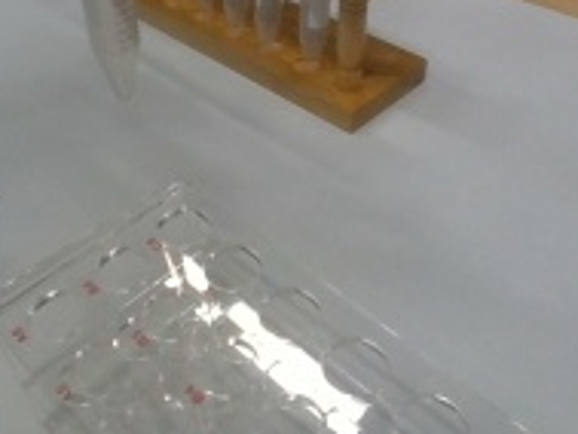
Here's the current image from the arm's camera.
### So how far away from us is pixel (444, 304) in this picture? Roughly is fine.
11 in.

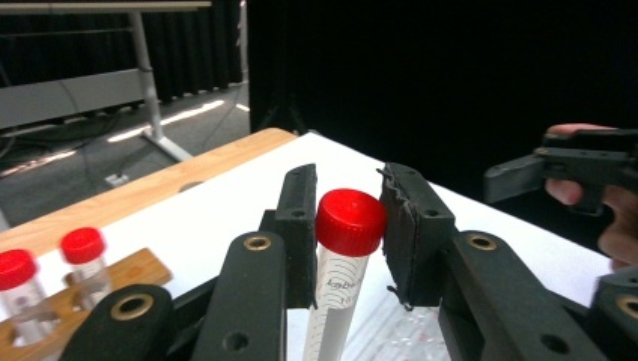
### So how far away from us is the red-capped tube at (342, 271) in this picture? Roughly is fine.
4 in.

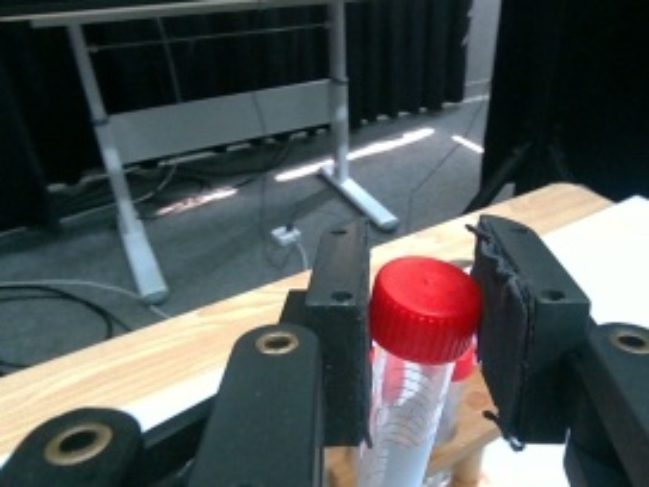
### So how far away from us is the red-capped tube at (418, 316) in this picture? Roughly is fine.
3 in.

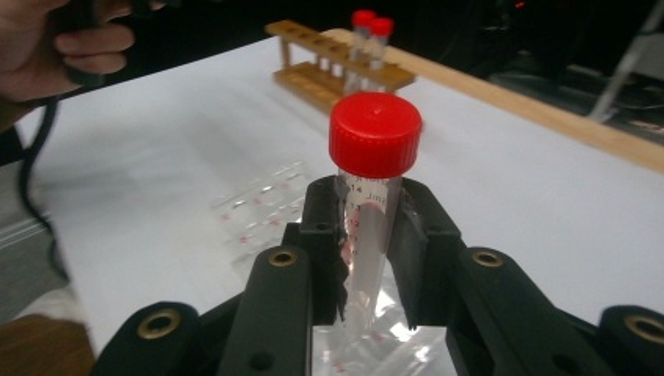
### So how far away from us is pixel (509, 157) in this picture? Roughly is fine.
15 in.

